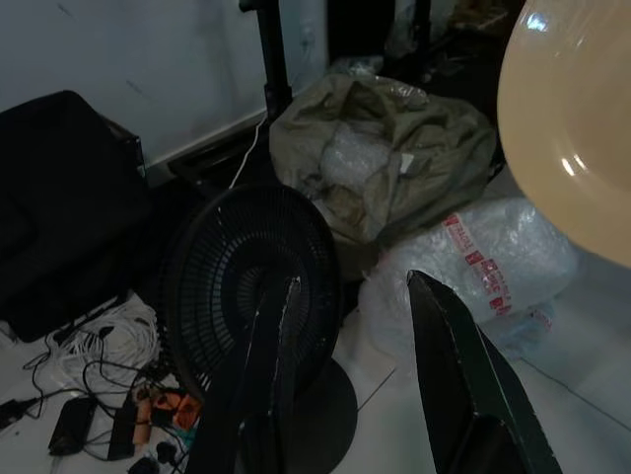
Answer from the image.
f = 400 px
A string stretched from the spot at <530, 231> to the spot at <474, 172> would measure 18.6 cm.
In this image, the depth of the spot at <73, 153> is roughly 92.0 cm.
The camera sees the spot at <434, 436> at a depth of 8.3 cm.
Going straight from the spot at <440, 302> to the spot at <434, 436> covers 2.8 cm.
Measured from the camera, the spot at <440, 302> is 9.0 cm away.
Relative to the camera, the spot at <474, 172> sits at a depth of 95.4 cm.
The Euclidean distance from the spot at <329, 349> to the spot at <522, 104> measures 50.1 cm.
